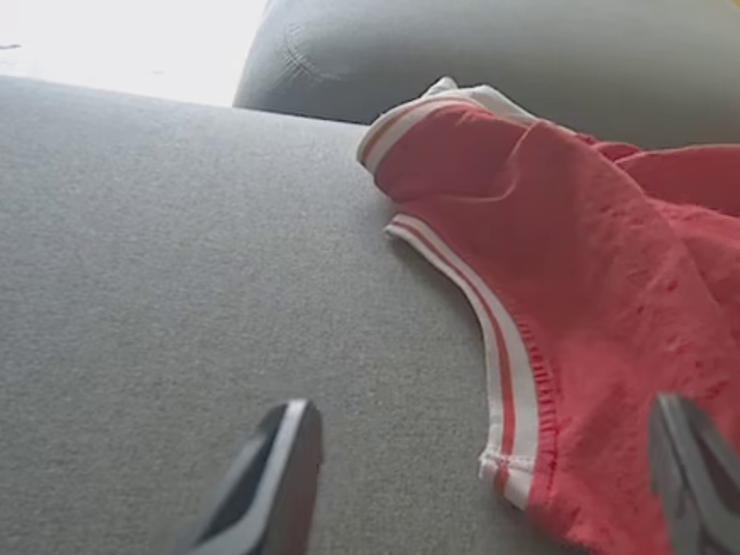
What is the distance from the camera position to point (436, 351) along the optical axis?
268 millimetres

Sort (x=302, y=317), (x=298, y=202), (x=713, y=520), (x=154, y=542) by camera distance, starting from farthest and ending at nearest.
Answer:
(x=298, y=202) > (x=302, y=317) > (x=154, y=542) > (x=713, y=520)

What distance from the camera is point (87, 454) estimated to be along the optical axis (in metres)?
0.221

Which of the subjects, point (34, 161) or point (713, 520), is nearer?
point (713, 520)

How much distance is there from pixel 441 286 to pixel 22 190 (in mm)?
160

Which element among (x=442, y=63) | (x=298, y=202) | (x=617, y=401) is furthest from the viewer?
(x=442, y=63)

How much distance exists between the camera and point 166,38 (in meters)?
1.417

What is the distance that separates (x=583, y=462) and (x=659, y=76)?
492 millimetres

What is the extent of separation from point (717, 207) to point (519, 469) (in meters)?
0.203

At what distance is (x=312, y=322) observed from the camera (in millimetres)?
274

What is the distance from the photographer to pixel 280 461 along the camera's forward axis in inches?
3.72

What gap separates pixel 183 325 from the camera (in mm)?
266

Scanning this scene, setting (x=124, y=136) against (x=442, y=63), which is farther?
(x=442, y=63)

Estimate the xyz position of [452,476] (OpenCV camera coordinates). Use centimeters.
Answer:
(2.3, 5.5, 22.6)

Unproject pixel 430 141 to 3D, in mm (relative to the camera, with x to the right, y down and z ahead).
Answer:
(25, -55, 336)

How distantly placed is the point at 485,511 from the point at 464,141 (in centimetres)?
16.3

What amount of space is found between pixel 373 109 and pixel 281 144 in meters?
0.221

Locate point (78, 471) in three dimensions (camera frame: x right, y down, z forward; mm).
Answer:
(-72, 49, 216)

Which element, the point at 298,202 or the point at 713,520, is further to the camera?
the point at 298,202

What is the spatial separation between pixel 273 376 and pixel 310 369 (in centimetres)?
1.1

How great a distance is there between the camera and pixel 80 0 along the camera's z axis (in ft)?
4.878

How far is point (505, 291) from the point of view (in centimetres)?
29.3

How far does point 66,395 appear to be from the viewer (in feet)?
0.777
